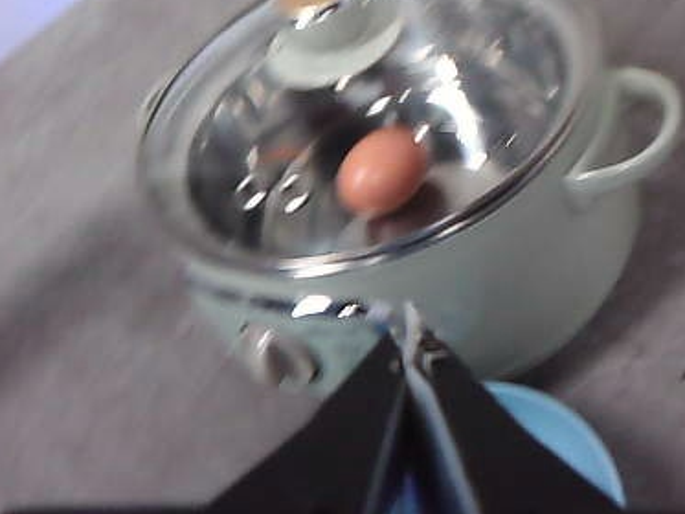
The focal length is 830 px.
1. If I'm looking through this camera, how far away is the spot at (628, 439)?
From the lens, the spot at (628, 439) is about 15 in away.
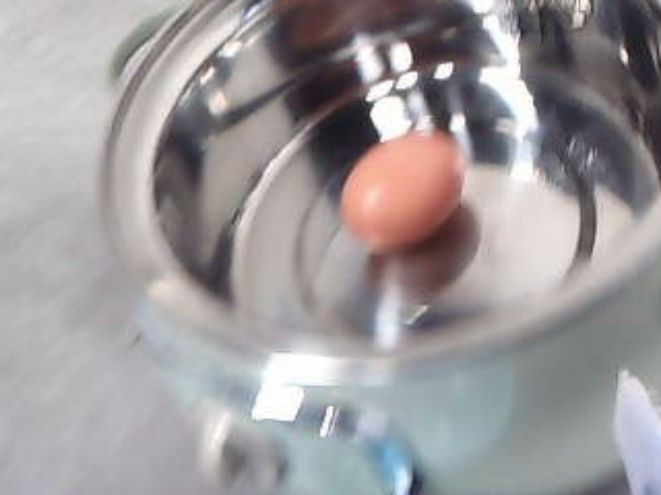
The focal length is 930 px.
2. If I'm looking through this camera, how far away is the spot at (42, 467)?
From the lens, the spot at (42, 467) is about 18 in away.
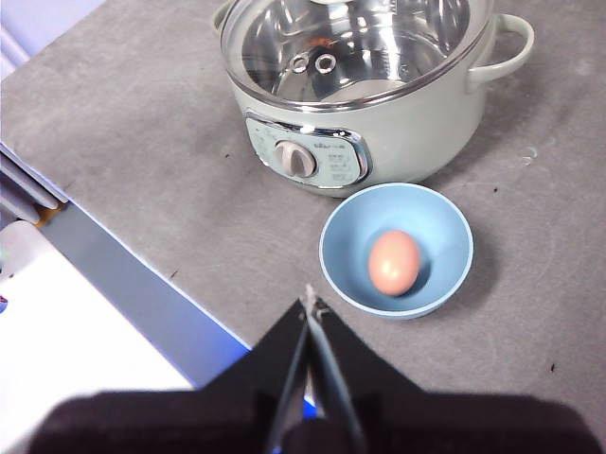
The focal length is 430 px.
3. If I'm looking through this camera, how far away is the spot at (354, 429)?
From the lens, the spot at (354, 429) is about 3 in away.
